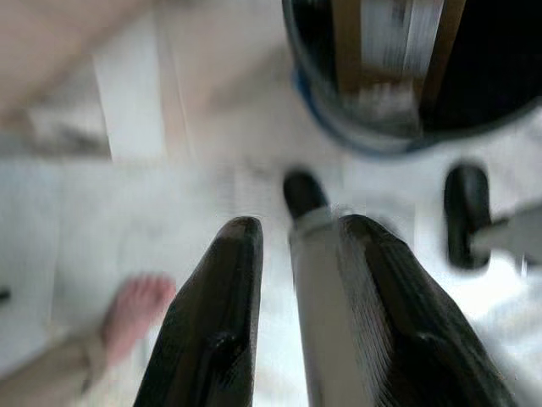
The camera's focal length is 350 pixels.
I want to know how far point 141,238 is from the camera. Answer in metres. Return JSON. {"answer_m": 0.659}
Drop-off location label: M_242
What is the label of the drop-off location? M_242
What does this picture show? It is a blurry view looking down past two dark gripper fingers at a pale floor, with a round dark container and a bare foot in view.
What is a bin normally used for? It is normally used to hold rubbish or other loose items.
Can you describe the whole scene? The camera looks down at a pale floor, with two dark gripper fingers reaching in from the bottom edge. A round container with a dark inside and something brown and white in it is at the top right, and black-ended grey supports stand on the floor near it. A person's bare foot and tan trouser leg are at the lower left.
